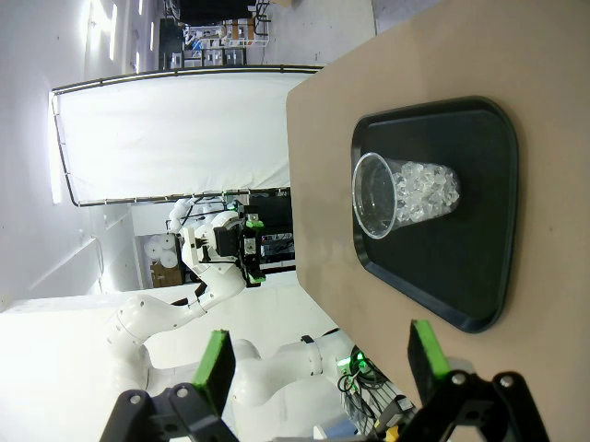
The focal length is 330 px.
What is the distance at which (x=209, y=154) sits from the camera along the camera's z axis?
239.7cm

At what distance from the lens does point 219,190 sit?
2.49 m

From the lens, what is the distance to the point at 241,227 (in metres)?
0.60

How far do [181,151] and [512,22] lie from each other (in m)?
2.41

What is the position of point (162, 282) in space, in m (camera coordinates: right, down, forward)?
(-2.497, 0.962, 5.821)

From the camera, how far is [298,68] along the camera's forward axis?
2.28 m

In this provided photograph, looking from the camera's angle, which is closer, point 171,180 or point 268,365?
point 268,365

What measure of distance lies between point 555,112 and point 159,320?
80.6cm

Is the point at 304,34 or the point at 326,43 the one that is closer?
the point at 326,43

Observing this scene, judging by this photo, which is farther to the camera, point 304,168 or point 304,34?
point 304,34

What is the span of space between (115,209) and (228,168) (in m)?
3.17

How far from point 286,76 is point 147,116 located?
109.7cm

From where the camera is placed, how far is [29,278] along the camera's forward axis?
2058 millimetres

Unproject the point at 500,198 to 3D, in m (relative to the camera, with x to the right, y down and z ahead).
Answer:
(0.210, -0.034, 0.292)

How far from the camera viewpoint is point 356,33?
6.845 ft

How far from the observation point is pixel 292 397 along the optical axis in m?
2.07

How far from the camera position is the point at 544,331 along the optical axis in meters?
0.25

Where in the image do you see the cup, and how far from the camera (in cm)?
(402, 194), 32.4 cm
